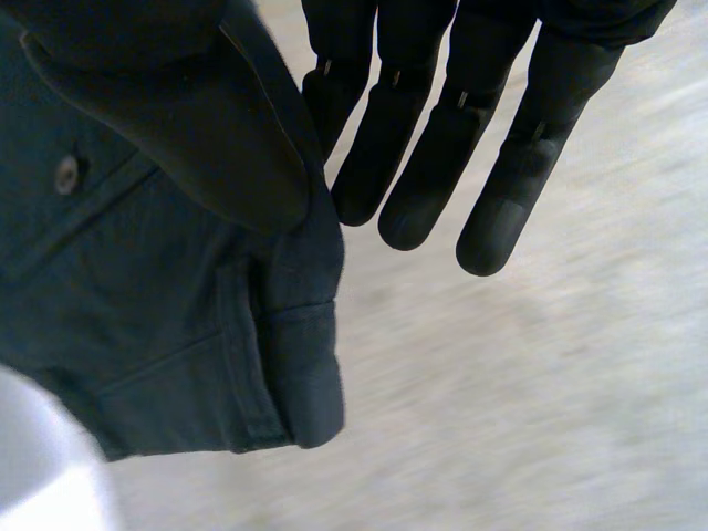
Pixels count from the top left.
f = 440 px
How much distance separates the camera from the spot at x=531, y=497? Answer in a sentence.
=> The camera is separated from the spot at x=531, y=497 by 20.4 inches.
Find the depth of the spot at x=491, y=377. Answer in a sentence.
=> The distance between the camera and the spot at x=491, y=377 comes out to 21.5 inches.
How far is the spot at x=315, y=499 from me, looking through this camera? Answer in a sentence.
=> In this image, the depth of the spot at x=315, y=499 is roughly 20.1 inches.
So how far away from us is the spot at x=451, y=269 in this picture? Answer in a sentence.
=> The distance from the camera to the spot at x=451, y=269 is 22.6 inches.
Tell me how far into the scene the spot at x=601, y=258 sits, measured from the camera. Answer in a sentence.
=> The spot at x=601, y=258 appears at a camera distance of 23.0 inches.
From this vantage point, how far off is the spot at x=440, y=486? Answer in a sentence.
=> Seen from the camera, the spot at x=440, y=486 lies at a depth of 20.4 inches.
I'm wondering how far the spot at x=491, y=377 is from the spot at x=440, y=486. Answer in a sentence.
=> The distance from the spot at x=440, y=486 to the spot at x=491, y=377 is 5.7 inches.
what is distance of the spot at x=691, y=367 to the camera
Answer in a sentence.
=> The z-distance from the camera to the spot at x=691, y=367 is 21.9 inches.
